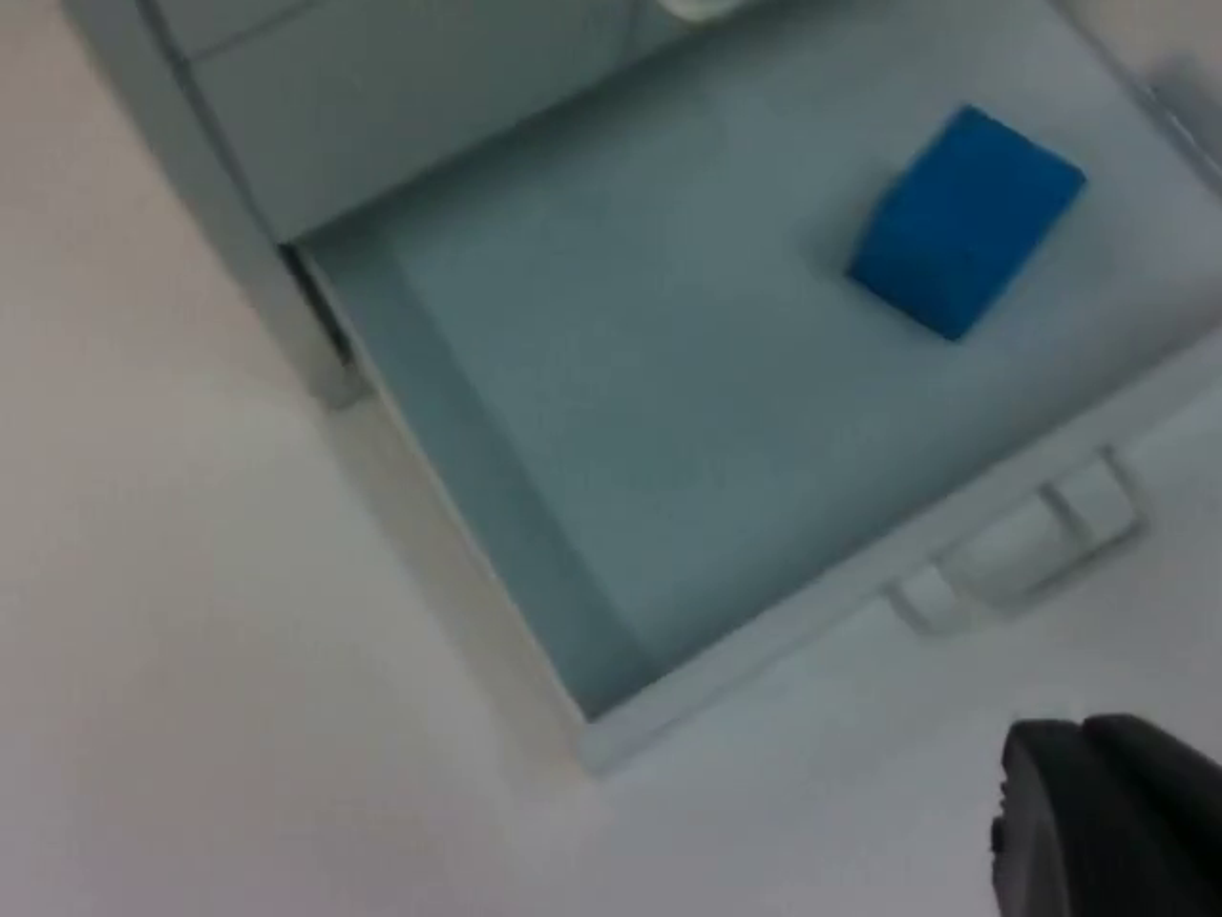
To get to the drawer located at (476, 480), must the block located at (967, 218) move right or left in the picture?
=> Left.
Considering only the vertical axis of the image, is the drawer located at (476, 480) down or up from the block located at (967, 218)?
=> Down.
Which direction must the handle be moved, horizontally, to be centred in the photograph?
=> Left.
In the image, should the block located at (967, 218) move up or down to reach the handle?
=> Down.
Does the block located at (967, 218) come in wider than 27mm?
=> Yes.
